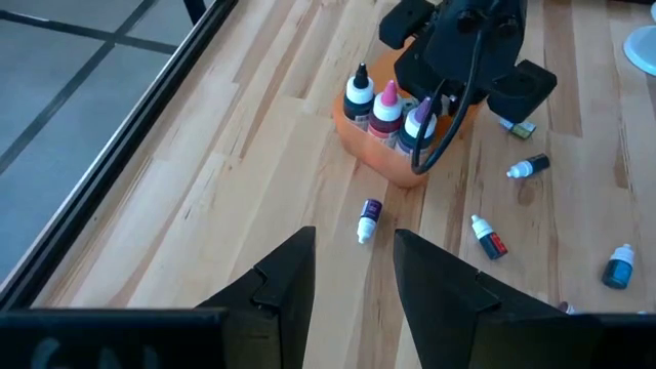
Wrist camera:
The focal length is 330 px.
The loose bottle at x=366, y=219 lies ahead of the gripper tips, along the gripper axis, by 221mm.
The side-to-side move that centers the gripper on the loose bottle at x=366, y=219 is 27mm to the right.
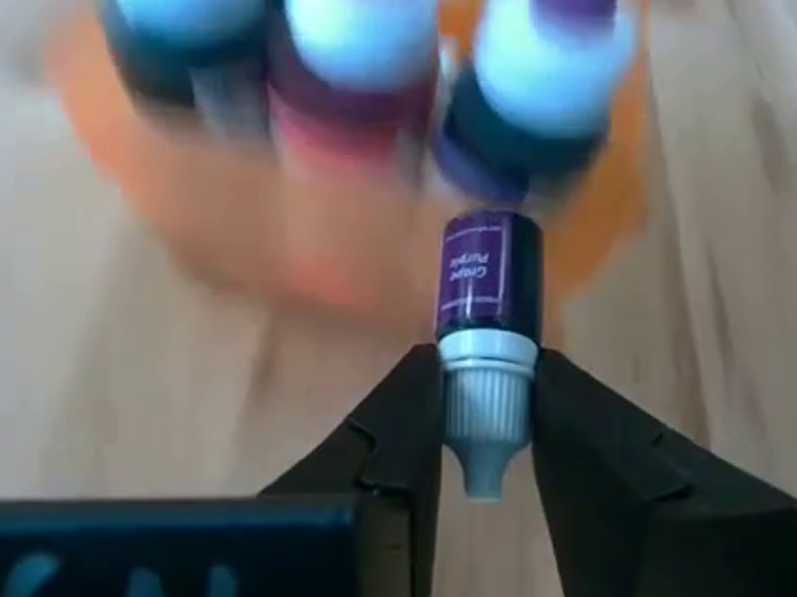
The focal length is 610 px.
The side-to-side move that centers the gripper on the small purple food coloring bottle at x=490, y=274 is 2mm to the left.
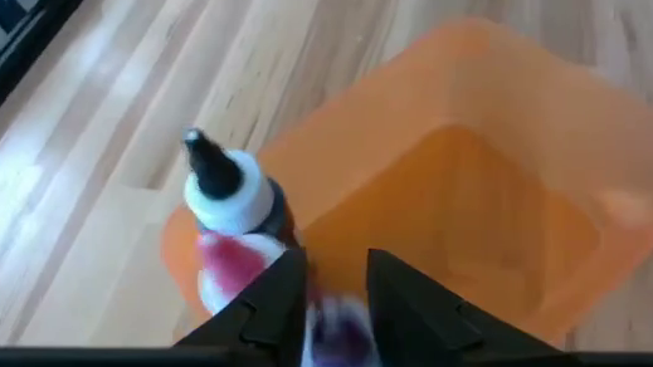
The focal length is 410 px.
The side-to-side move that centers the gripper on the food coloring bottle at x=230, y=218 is 34mm to the left.
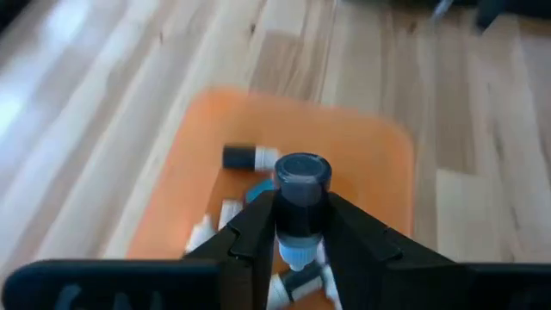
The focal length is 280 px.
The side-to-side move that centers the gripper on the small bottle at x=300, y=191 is 3mm to the left.
